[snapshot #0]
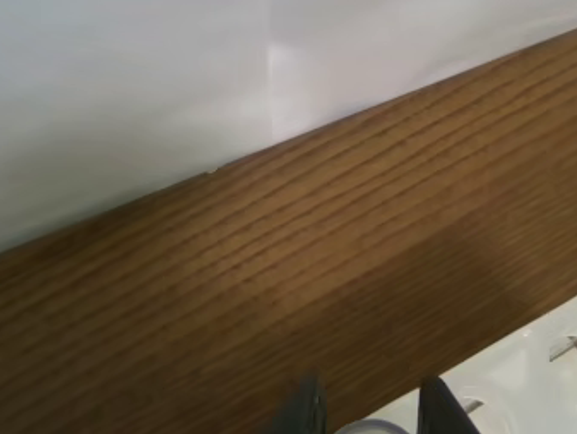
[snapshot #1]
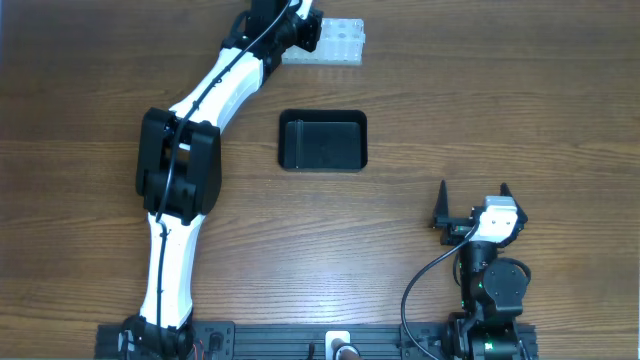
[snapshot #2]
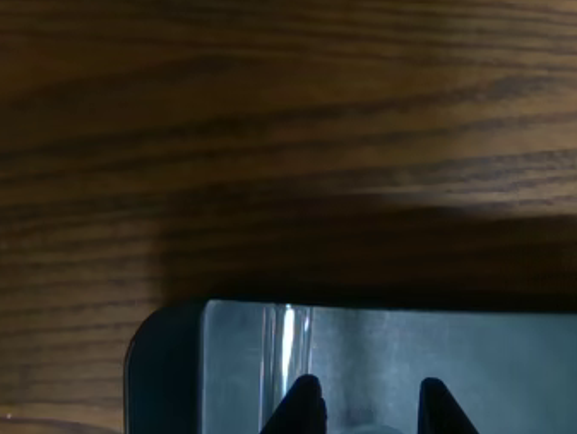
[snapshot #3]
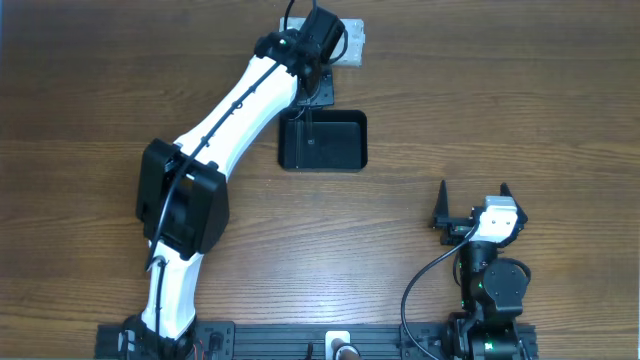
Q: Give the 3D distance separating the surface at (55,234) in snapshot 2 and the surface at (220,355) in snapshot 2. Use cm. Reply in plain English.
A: As the crow flies, the surface at (55,234) in snapshot 2 to the surface at (220,355) in snapshot 2 is 6.7 cm.
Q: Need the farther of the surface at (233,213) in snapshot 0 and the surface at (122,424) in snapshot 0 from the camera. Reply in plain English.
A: Of the pair the surface at (233,213) in snapshot 0 and the surface at (122,424) in snapshot 0, the one farther out is the surface at (233,213) in snapshot 0.
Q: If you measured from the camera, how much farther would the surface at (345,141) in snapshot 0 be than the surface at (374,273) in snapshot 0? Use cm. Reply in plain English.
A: The distance from the camera to the surface at (345,141) in snapshot 0 exceeds that to the surface at (374,273) in snapshot 0 by 3.9 cm.
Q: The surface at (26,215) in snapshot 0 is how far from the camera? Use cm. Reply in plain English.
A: The surface at (26,215) in snapshot 0 lies at roughly 24.4 cm from the camera.
